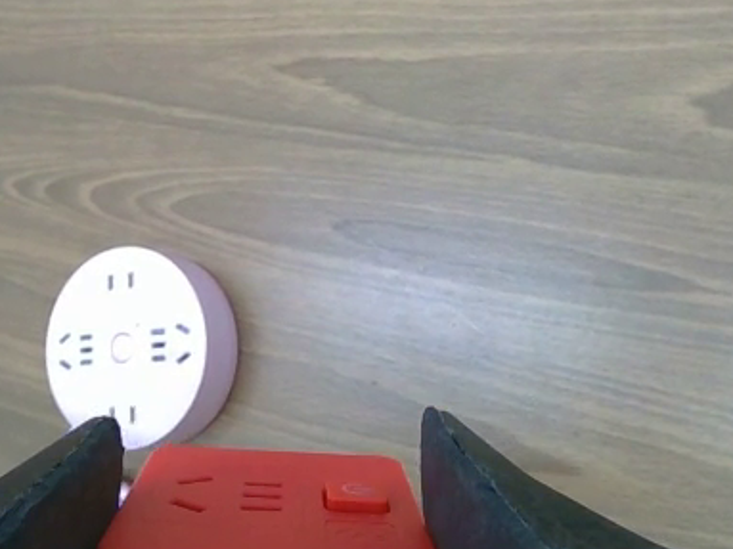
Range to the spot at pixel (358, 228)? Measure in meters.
About 0.352 m from the camera.

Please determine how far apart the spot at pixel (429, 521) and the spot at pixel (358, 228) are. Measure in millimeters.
Just about 229 mm.

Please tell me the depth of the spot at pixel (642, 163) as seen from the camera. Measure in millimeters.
It's roughly 311 mm from the lens.

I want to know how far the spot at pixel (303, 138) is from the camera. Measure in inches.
14.5 in, roughly.

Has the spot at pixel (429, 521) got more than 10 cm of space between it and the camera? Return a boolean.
true

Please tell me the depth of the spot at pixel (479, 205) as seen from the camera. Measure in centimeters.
33.3 cm.

